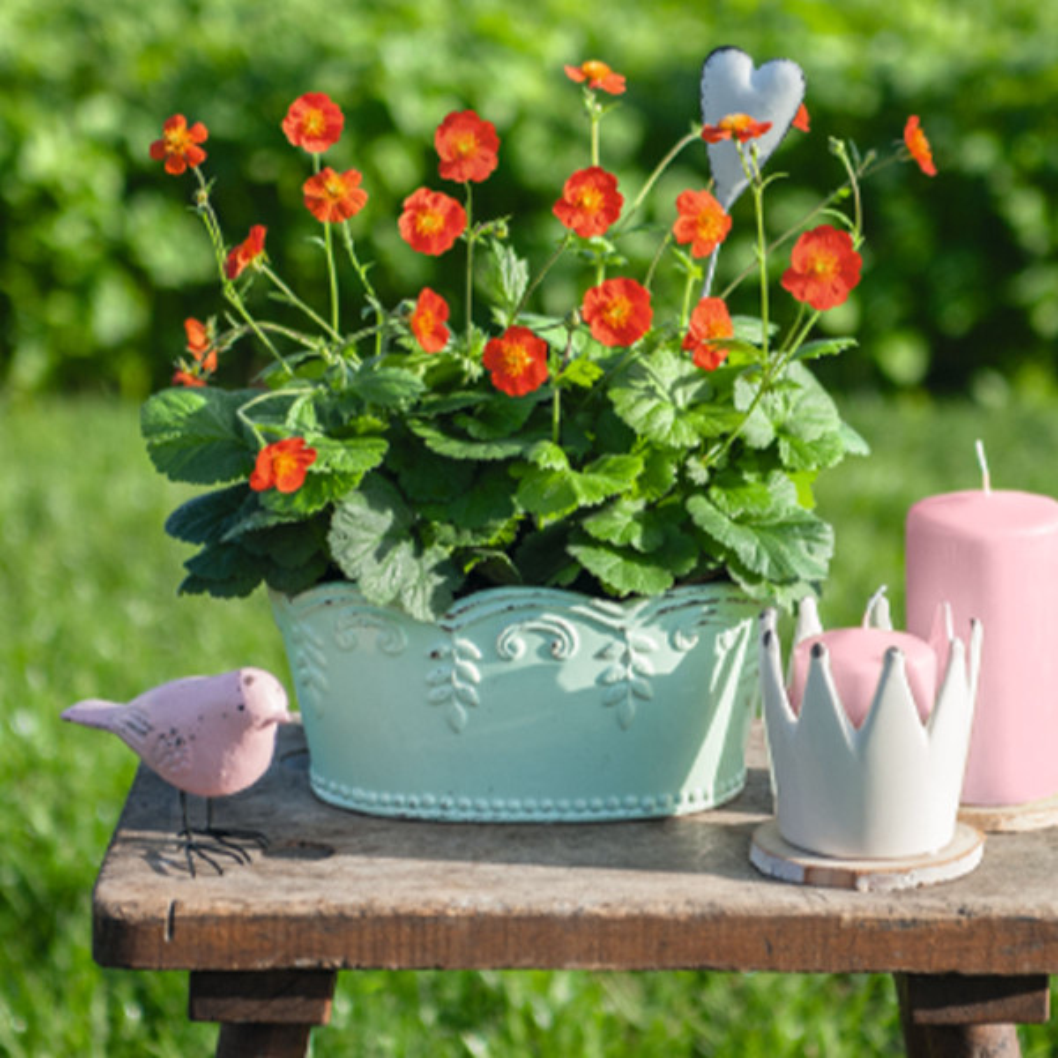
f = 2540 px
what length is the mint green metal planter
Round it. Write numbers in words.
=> twenty-four centimetres
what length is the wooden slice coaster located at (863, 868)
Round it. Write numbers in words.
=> eleven centimetres
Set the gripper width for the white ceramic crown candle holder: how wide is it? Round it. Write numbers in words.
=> ten centimetres
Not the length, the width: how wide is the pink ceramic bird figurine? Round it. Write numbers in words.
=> eleven centimetres
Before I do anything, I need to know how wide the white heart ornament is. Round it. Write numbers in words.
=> five centimetres
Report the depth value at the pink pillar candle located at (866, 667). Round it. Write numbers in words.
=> one hundred twenty-five centimetres
